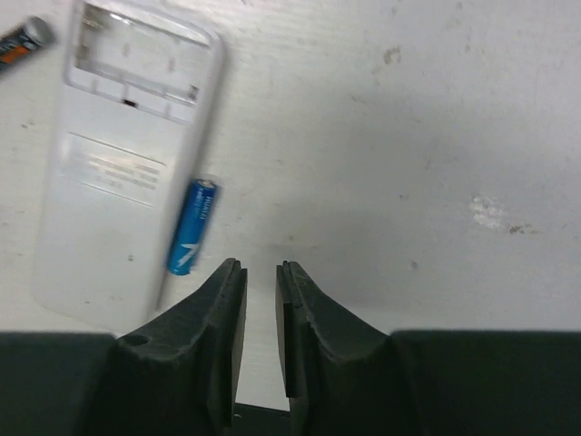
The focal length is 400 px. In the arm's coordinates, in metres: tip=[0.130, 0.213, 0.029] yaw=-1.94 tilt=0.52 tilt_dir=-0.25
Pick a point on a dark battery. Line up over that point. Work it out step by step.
Dark battery: pixel (2, 52)
Spot straight below the gripper: (264, 238)
Offset right in the picture ≈ -0.098 m
Offset up in the picture ≈ 0.075 m
Picture right, in the arm's axes = (cos(yaw), sin(yaw)) = (cos(-1.94), sin(-1.94)) = (-0.361, -0.933)
Picture up, in the arm's axes = (-sin(yaw), cos(yaw)) = (0.933, -0.361)
Move = offset right · picture right + offset up · picture up = -0.098 · (-0.361, -0.933) + 0.075 · (0.933, -0.361) = (0.105, 0.064) m
Target = tip + move = (0.130, 0.213) + (0.105, 0.064) = (0.235, 0.277) m
Length of the move = √(0.105² + 0.064²) = 0.123 m
Already lined up (within 0.02 m)? 0.123 ≥ 0.02, so no
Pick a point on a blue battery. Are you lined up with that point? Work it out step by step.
Blue battery: pixel (192, 225)
Spot straight below the gripper: (264, 238)
Offset right in the picture ≈ -0.029 m
Offset up in the picture ≈ 0.008 m
Picture right, in the arm's axes = (cos(yaw), sin(yaw)) = (cos(-1.94), sin(-1.94)) = (-0.361, -0.933)
Picture up, in the arm's axes = (-sin(yaw), cos(yaw)) = (0.933, -0.361)
Move = offset right · picture right + offset up · picture up = -0.029 · (-0.361, -0.933) + 0.008 · (0.933, -0.361) = (0.018, 0.024) m
Target = tip + move = (0.130, 0.213) + (0.018, 0.024) = (0.148, 0.237) m
Length of the move = √(0.018² + 0.024²) = 0.030 m
Lined up (within 0.02 m)? 0.030 ≥ 0.02, so no
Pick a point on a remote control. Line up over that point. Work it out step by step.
Remote control: pixel (123, 183)
Spot straight below the gripper: (264, 238)
Offset right in the picture ≈ -0.053 m
Offset up in the picture ≈ 0.028 m
Picture right, in the arm's axes = (cos(yaw), sin(yaw)) = (cos(-1.94), sin(-1.94)) = (-0.361, -0.933)
Picture up, in the arm's axes = (-sin(yaw), cos(yaw)) = (0.933, -0.361)
Move = offset right · picture right + offset up · picture up = -0.053 · (-0.361, -0.933) + 0.028 · (0.933, -0.361) = (0.045, 0.039) m
Target = tip + move = (0.130, 0.213) + (0.045, 0.039) = (0.175, 0.252) m
Length of the move = √(0.045² + 0.039²) = 0.060 m
Already lined up (within 0.02 m)? 0.060 ≥ 0.02, so no
